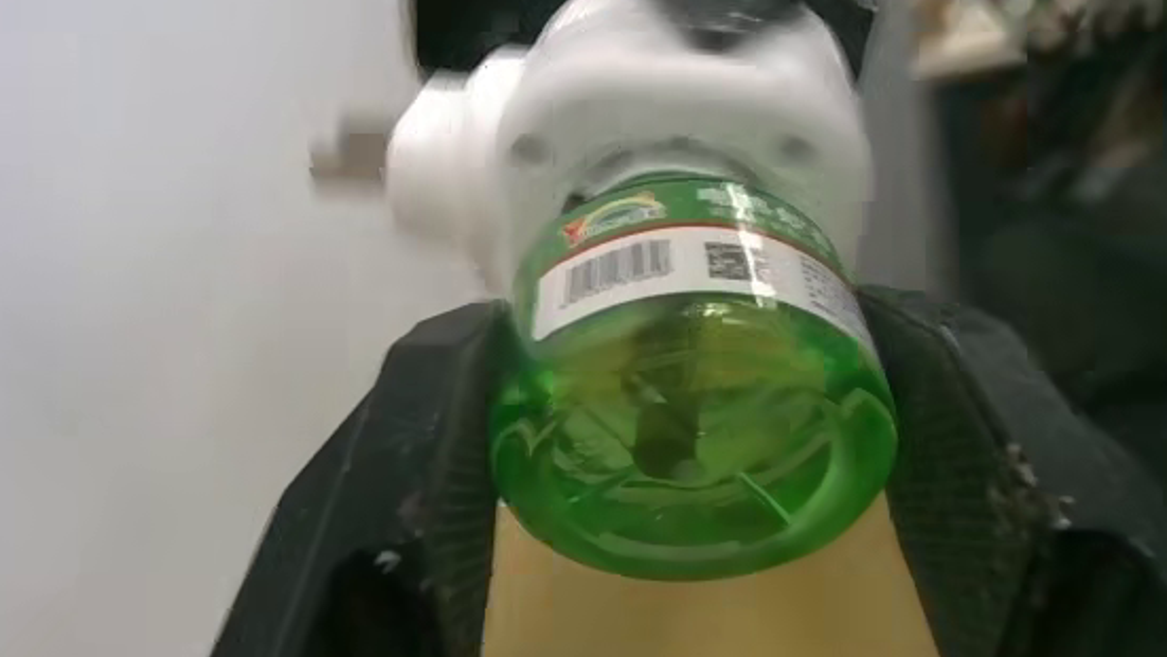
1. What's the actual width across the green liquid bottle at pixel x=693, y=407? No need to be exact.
The green liquid bottle at pixel x=693, y=407 is approximately 38 millimetres in width.
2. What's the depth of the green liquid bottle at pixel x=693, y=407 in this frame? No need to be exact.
The scene depth at the green liquid bottle at pixel x=693, y=407 is 85 millimetres.
